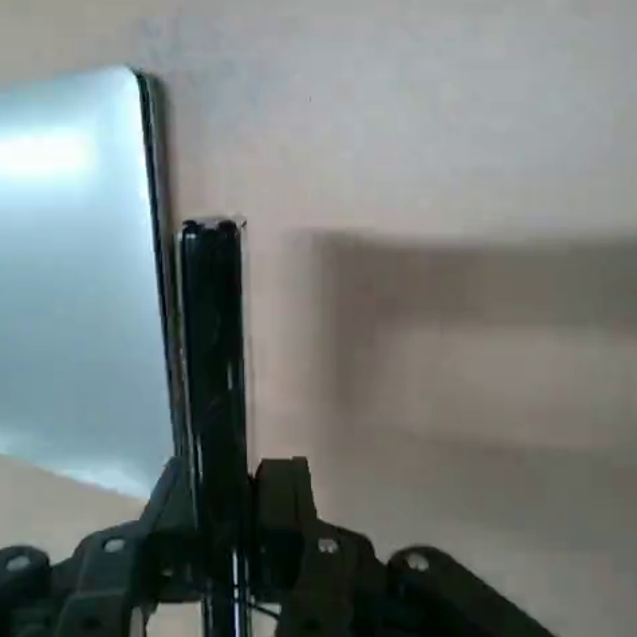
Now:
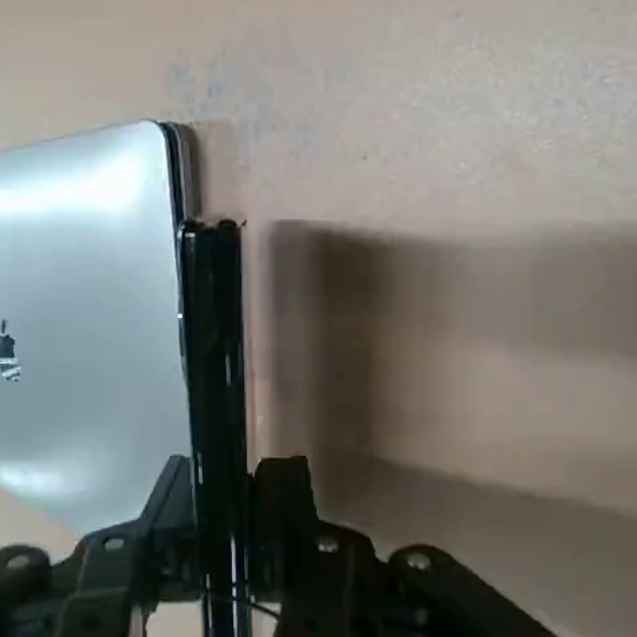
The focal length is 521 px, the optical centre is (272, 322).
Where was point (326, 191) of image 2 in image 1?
[278, 134]
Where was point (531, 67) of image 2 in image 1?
[438, 34]
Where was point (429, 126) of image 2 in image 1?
[362, 79]
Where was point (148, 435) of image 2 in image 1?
[115, 362]
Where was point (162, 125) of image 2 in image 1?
[132, 76]
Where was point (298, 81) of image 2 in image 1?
[254, 40]
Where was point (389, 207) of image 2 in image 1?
[331, 146]
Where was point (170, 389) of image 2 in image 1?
[138, 316]
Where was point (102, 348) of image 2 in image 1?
[69, 285]
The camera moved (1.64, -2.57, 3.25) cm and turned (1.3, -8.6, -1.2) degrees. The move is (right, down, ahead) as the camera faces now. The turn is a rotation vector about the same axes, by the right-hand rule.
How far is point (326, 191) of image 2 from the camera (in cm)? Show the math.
Same point in image 1: (278, 134)
Lens distortion: small
Without the rotation = (278, 134) rotated by (-1.3, 8.6, 1.2) degrees = (360, 146)
Disparity in y = 146 - 191 = -45 px
Pixels from centre = 146 - 322 = -176 px
Depth = (focal length × move down - pixels from centre × move ahead) / disparity = (521 × (-2.57) - (-176) × 3.25) / (-45) = (-1338.97 - (-572)) / (-45) = -766.97 / (-45) = 17.0 cm
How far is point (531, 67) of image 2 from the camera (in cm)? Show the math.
Same point in image 1: (438, 34)
Lens distortion: small
Without the rotation = (438, 34) rotated by (-1.3, 8.6, 1.2) degrees = (533, 36)
Disparity in y = 36 - 67 = -31 px
Pixels from centre = 36 - 322 = -286 px
Depth = (focal length × move down - pixels from centre × move ahead) / disparity = (521 × (-2.57) - (-286) × 3.25) / (-31) = (-1338.97 - (-929.5)) / (-31) = -409.47 / (-31) = 13.2 cm
